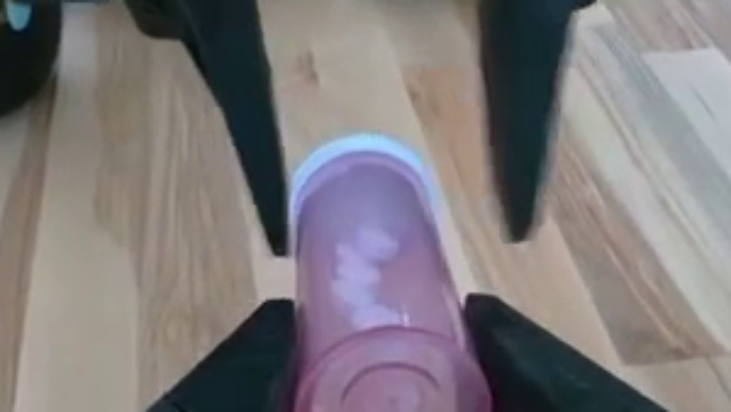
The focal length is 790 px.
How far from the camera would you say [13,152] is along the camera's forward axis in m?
0.361

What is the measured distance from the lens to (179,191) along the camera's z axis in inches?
13.75

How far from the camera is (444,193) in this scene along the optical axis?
0.356m

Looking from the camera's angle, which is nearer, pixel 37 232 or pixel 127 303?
pixel 127 303

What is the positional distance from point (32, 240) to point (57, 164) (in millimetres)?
47

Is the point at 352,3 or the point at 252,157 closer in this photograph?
the point at 252,157

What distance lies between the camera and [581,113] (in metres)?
0.401

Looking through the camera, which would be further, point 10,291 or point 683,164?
point 683,164

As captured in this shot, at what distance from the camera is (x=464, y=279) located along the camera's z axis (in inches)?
12.78

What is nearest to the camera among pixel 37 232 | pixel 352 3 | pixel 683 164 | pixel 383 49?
pixel 37 232

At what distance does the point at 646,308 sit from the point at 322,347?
0.255 meters

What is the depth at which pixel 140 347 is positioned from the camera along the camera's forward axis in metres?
0.292

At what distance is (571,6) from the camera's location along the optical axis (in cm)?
15.2

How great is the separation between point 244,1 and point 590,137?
0.273m

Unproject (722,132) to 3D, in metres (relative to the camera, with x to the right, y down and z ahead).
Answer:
(0.170, -0.035, 0.395)

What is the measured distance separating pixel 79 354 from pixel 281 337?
223 mm

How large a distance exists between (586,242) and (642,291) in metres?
0.030

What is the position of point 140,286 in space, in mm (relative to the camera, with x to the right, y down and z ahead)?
(-91, 32, 311)

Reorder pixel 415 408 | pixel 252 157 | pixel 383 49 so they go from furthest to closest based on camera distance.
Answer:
pixel 383 49, pixel 252 157, pixel 415 408

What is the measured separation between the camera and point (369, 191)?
0.126 m

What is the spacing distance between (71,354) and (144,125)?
131 mm

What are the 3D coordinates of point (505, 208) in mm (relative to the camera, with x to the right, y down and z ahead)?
(26, 0, 151)

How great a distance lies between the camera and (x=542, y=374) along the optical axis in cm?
8.3
